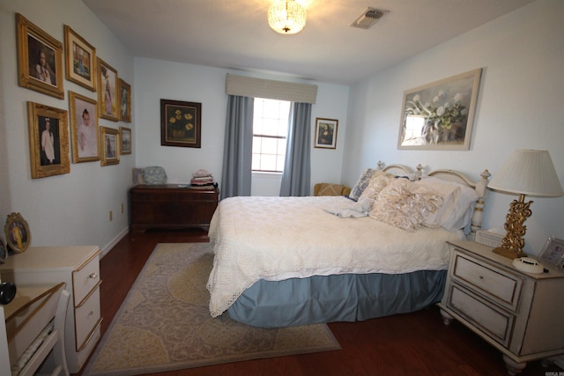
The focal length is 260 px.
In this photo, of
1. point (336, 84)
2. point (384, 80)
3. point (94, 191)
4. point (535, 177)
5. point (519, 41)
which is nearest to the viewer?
point (535, 177)

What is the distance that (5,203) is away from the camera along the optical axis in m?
1.55

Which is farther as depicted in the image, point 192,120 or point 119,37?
point 192,120

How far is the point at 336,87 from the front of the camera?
4.66m

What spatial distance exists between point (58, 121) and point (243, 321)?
207 cm

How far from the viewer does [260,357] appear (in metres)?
1.63

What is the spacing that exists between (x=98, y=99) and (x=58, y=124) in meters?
0.83

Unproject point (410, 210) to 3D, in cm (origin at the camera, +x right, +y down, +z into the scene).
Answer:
(107, 19, 218)

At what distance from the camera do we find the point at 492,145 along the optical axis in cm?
224

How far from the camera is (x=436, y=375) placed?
5.15 feet

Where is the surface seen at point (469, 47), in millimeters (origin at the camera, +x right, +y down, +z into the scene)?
(1769, -1324, 2479)

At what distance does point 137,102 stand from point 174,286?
2.99 metres

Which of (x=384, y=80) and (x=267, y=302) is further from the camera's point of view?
(x=384, y=80)

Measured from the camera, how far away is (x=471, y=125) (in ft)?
7.91

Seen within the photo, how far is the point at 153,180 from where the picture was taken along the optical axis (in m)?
4.04

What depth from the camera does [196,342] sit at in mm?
1729

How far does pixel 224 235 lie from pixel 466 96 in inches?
99.6

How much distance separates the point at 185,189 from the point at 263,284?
95.6 inches

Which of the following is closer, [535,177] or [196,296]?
[535,177]

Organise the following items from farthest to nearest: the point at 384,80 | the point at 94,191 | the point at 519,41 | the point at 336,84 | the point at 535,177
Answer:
the point at 336,84 → the point at 384,80 → the point at 94,191 → the point at 519,41 → the point at 535,177

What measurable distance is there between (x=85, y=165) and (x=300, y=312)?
93.6 inches

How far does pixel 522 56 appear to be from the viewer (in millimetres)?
2037

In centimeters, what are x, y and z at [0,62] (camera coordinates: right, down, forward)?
(-159, -71, 148)
